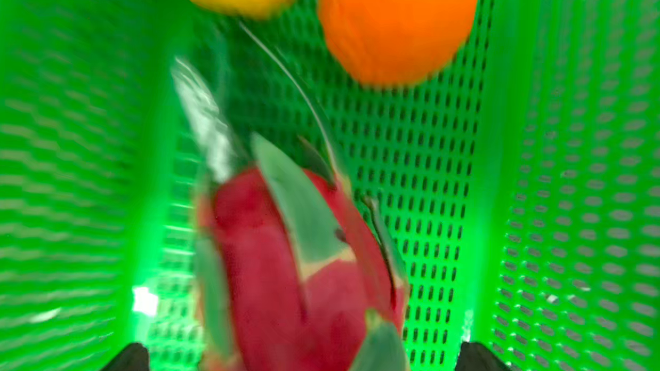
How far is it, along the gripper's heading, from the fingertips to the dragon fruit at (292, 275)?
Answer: 30 millimeters more.
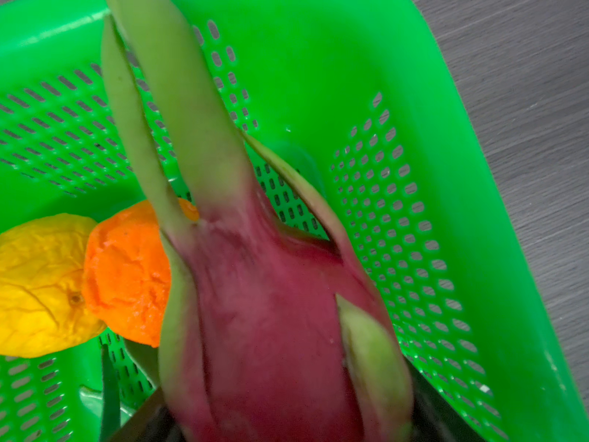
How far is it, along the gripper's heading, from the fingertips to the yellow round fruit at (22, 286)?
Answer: 30 millimeters more.
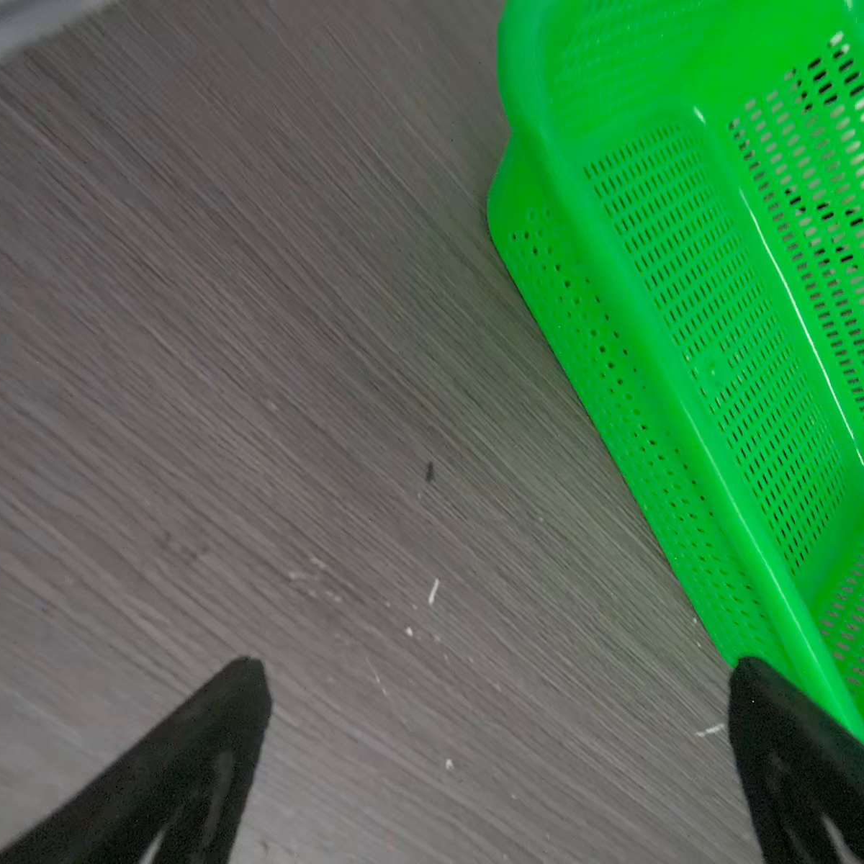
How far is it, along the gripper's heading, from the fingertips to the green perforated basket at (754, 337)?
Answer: 259 millimeters more.
